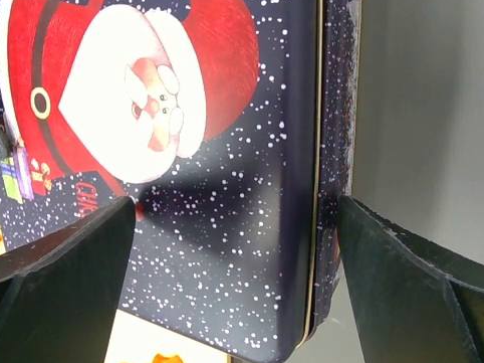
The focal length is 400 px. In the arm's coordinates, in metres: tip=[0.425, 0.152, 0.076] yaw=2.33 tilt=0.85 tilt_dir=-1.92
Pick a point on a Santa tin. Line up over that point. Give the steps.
Santa tin: pixel (162, 56)
Where the gripper would land: (234, 204)
Offset right in the image ≈ -0.020 m
Offset up in the image ≈ 0.053 m
Image right, in the arm's axes = (cos(yaw), sin(yaw)) = (cos(2.33), sin(2.33)) = (-0.688, 0.725)
Image up, in the arm's axes = (-sin(yaw), cos(yaw)) = (-0.725, -0.688)
Move = offset right × image right + offset up × image up = -0.020 × (-0.688, 0.725) + 0.053 × (-0.725, -0.688) = (-0.025, -0.051) m
New position = tip + move = (0.425, 0.152) + (-0.025, -0.051) = (0.400, 0.101) m
Distance to move = √((-0.025)² + (-0.051)²) = 0.057 m
Lined up already (within 0.02 m)? 0.057 ≥ 0.02, so no
